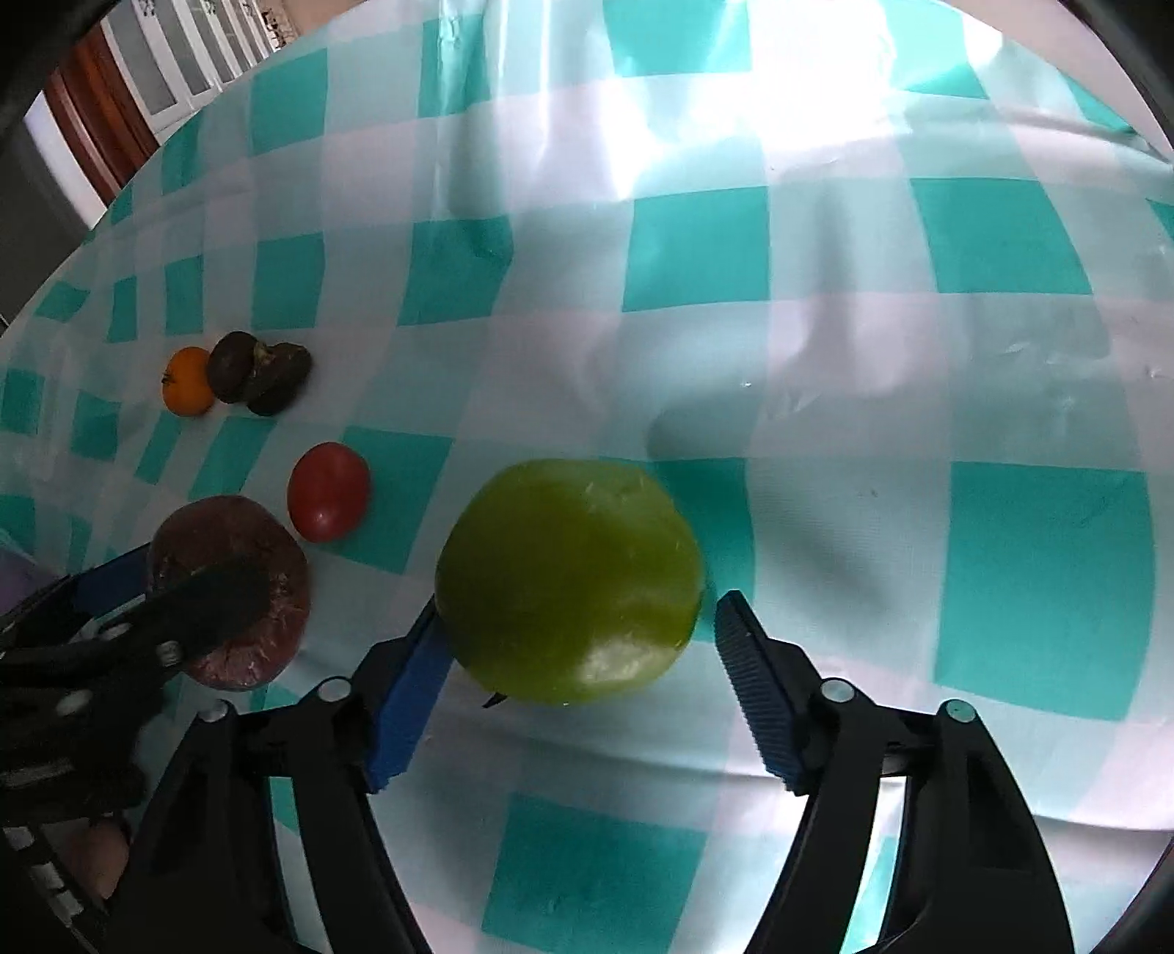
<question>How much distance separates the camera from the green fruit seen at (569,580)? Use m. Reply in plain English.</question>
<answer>The distance between the lens and the green fruit seen at (569,580) is 0.084 m.</answer>
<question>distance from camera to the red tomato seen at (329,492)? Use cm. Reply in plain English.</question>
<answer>The red tomato seen at (329,492) sits 13.9 cm from the camera.</answer>
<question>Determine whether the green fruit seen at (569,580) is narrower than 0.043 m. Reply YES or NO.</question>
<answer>NO</answer>
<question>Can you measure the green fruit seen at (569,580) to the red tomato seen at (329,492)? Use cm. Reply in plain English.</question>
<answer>The estimated distance from the red tomato seen at (329,492) to the green fruit seen at (569,580) is 10.4 cm.</answer>
